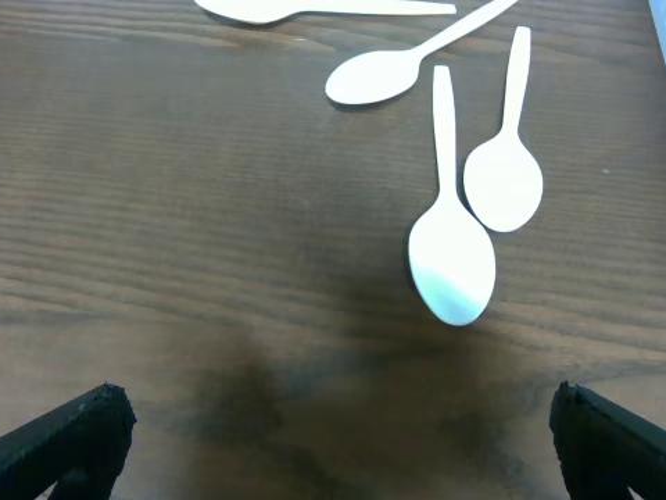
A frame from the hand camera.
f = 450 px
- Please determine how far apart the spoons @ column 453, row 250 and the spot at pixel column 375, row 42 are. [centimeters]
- About 16 centimeters, straight-line.
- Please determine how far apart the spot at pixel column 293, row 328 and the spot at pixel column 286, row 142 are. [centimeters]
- About 10 centimeters, straight-line.
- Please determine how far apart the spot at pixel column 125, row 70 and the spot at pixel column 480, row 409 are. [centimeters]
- About 27 centimeters, straight-line.
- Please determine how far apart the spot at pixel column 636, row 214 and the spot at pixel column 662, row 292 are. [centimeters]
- About 4 centimeters, straight-line.
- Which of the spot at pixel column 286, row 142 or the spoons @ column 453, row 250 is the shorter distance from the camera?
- The spoons @ column 453, row 250, I think.
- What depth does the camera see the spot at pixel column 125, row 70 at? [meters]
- Approximately 0.27 meters.
